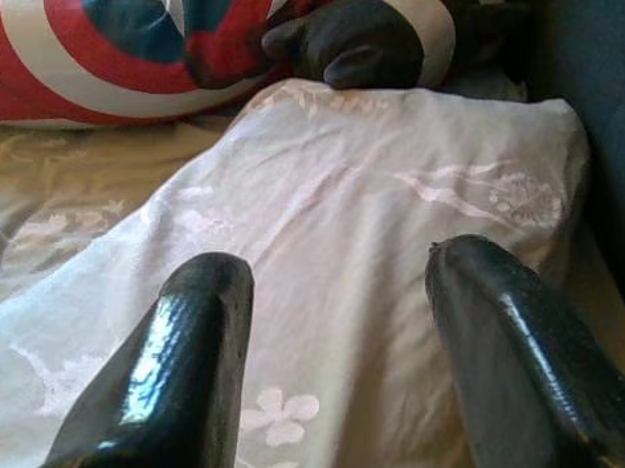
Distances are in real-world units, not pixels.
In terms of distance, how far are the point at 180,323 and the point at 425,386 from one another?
0.796 ft

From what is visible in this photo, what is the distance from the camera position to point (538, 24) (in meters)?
0.65

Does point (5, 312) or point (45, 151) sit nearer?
point (5, 312)

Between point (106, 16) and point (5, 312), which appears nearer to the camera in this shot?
point (5, 312)

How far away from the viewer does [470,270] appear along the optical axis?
8.3 centimetres

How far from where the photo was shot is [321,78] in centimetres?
58.8

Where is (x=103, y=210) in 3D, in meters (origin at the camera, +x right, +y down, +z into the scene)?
(-0.246, -0.027, 0.641)

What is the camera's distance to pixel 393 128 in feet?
1.63

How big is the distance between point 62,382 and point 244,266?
0.924ft

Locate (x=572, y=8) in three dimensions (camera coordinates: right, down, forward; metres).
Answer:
(0.270, -0.234, 0.546)

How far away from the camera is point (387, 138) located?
48.6 cm

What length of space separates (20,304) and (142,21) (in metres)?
0.38

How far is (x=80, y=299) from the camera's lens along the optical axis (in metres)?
0.39

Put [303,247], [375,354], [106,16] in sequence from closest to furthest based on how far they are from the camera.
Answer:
[375,354] < [303,247] < [106,16]

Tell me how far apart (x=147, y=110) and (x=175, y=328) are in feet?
2.25

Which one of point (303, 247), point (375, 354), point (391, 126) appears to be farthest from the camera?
point (391, 126)

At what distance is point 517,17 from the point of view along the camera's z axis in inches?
26.16

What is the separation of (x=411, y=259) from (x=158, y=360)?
11.97 inches

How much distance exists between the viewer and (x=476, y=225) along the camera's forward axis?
1.237ft

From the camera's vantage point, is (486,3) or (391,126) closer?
(391,126)

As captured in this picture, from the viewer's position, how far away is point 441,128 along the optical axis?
18.82 inches

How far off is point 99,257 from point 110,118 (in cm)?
34.8

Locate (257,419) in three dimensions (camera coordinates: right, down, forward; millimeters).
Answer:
(-29, 98, 277)
